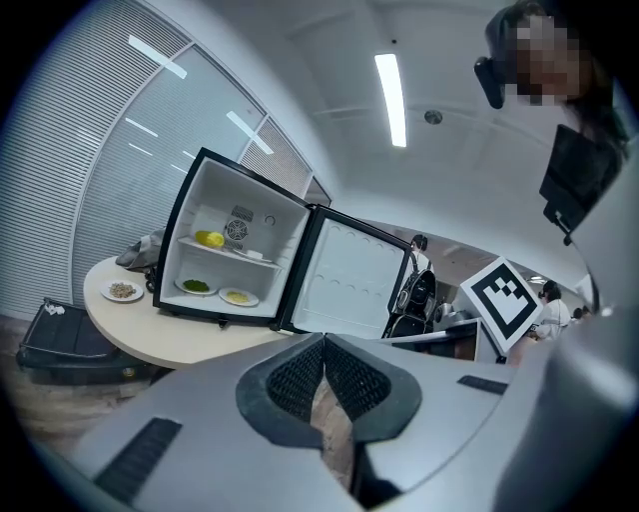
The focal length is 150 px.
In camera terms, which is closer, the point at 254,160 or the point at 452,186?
the point at 254,160

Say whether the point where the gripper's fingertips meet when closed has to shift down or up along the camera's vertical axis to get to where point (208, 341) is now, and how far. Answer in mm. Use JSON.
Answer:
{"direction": "down", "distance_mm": 173}

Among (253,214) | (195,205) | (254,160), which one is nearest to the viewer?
(195,205)

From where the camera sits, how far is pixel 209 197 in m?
0.476

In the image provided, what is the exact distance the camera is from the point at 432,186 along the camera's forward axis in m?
2.158

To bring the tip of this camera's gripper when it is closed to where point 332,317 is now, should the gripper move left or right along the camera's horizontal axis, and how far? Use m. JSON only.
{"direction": "right", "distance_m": 0.034}

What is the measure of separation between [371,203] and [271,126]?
6.935 ft

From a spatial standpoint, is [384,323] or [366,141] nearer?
[384,323]

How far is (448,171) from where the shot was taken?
1.980 meters

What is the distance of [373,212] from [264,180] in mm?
2629

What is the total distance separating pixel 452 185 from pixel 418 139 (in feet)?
3.227

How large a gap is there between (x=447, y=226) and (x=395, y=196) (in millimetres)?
1050

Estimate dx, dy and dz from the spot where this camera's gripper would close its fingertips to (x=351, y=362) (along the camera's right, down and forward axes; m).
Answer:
(0.010, 0.007, -0.035)

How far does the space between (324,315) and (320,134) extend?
8.755 ft

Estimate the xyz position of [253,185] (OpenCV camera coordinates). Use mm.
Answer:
(-213, -224, 423)

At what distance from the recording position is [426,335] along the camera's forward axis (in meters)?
0.100

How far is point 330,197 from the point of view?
110.79 inches

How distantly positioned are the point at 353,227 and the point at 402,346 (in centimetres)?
45.6

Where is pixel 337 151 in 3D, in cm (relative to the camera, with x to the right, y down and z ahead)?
(31.2, -197.0, 246.7)

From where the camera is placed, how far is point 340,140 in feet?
7.850

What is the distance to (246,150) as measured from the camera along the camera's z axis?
1301mm

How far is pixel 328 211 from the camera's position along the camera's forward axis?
50.0 centimetres

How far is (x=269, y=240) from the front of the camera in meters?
0.663

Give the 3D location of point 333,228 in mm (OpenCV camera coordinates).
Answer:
(44, -99, 515)

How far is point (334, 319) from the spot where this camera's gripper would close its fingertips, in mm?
442

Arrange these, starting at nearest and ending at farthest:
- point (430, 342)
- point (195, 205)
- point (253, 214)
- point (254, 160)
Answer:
point (430, 342), point (195, 205), point (253, 214), point (254, 160)

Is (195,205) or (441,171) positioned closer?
(195,205)
